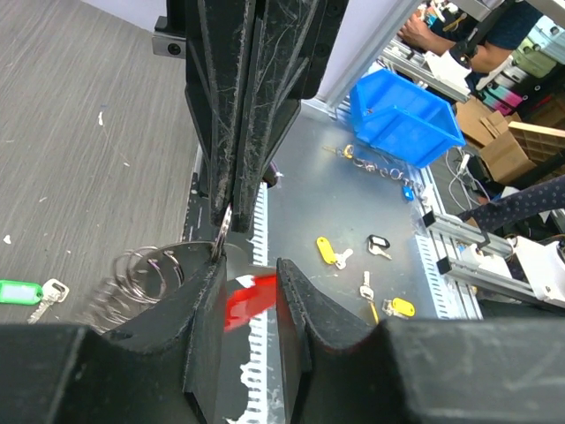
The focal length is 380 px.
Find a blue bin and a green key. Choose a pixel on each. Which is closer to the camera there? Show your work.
Blue bin: pixel (404, 123), depth ~ 82.2 cm
Green key: pixel (6, 291), depth ~ 37.8 cm
Comparison: 37.8 < 82.2
Closer: green key
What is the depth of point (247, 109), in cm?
12.2
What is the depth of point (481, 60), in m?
1.334
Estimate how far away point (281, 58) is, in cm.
11.9
